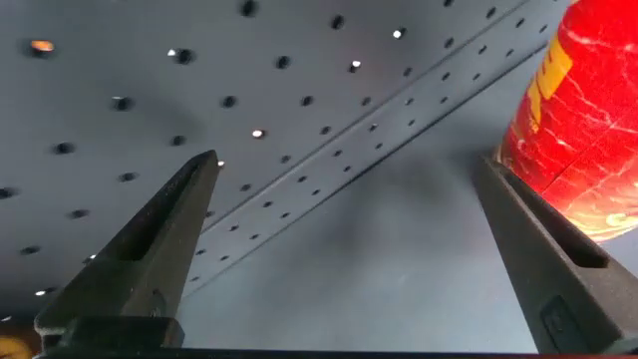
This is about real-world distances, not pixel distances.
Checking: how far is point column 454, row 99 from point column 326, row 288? 14.5cm.
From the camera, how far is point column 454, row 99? 20.9cm.
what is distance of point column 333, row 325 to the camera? 19.4cm.
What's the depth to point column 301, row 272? 21.1cm.
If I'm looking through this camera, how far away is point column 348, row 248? 20.7cm.
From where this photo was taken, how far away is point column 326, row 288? 20.2cm.
